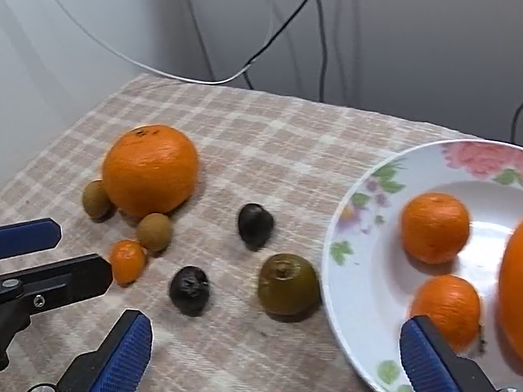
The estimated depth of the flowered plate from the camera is 0.188 m.
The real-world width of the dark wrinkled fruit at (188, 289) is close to 0.024 m.
